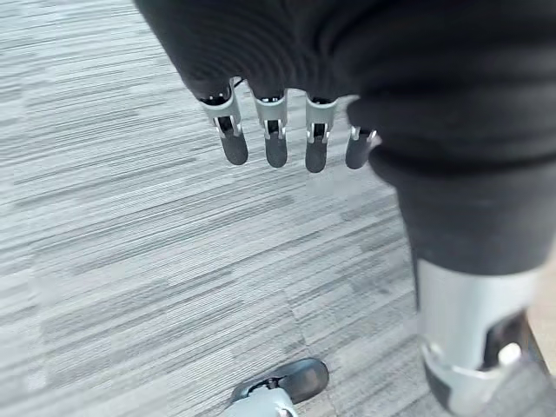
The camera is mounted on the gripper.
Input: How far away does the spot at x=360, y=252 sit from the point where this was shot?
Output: 570 mm
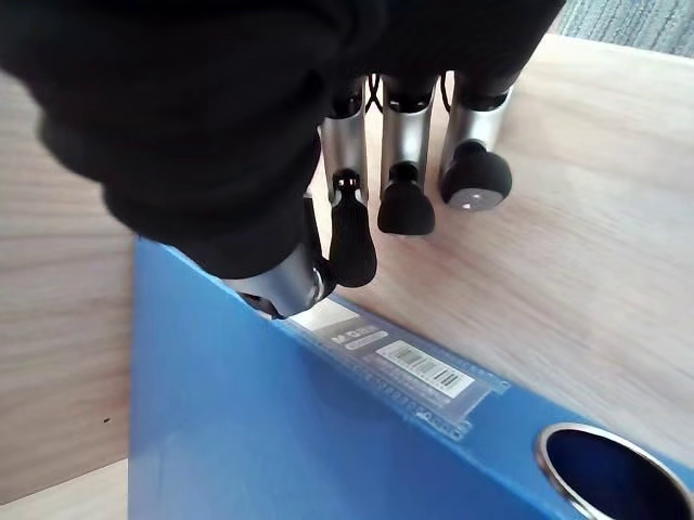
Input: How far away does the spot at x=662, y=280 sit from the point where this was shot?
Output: 110 mm
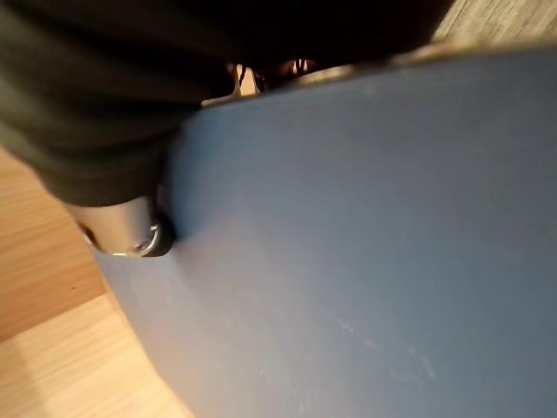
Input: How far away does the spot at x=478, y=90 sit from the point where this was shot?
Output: 38 mm
